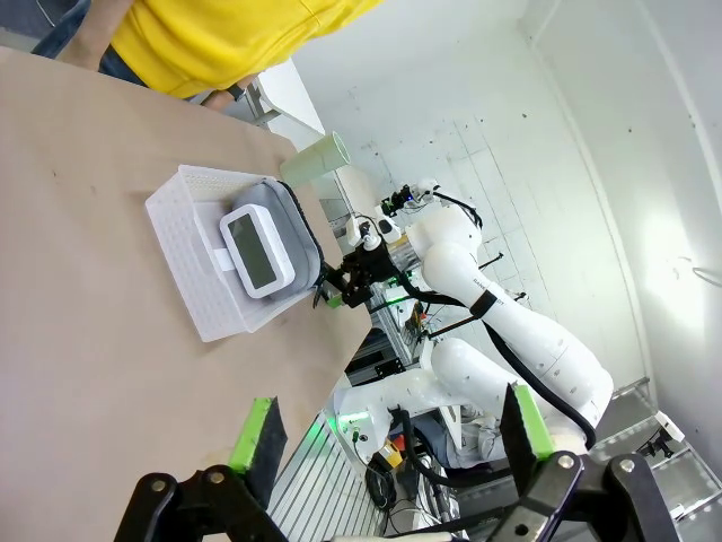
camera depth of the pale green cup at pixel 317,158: 93 centimeters
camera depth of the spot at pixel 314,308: 84 centimeters
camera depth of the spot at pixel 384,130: 343 centimeters
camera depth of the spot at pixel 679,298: 242 centimeters
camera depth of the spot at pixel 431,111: 330 centimeters
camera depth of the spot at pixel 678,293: 242 centimeters
